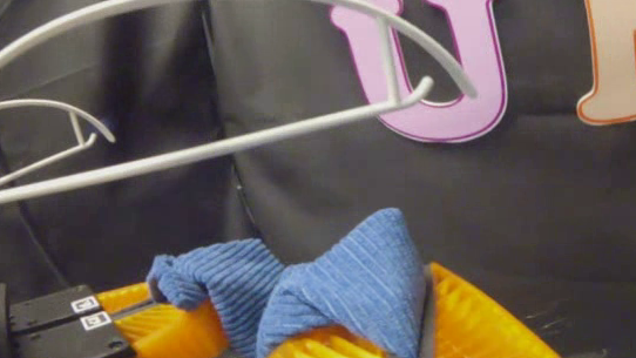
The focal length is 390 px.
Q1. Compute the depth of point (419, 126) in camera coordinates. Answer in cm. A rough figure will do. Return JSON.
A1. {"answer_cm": 55}

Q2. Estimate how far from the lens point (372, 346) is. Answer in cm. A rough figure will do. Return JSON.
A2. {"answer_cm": 10}

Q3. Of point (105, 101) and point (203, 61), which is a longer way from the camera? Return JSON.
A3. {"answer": "point (203, 61)"}

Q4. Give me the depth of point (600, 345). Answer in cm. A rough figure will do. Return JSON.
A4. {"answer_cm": 53}

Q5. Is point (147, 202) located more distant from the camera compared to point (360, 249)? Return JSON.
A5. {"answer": true}

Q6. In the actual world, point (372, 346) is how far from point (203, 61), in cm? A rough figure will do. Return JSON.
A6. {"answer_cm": 79}

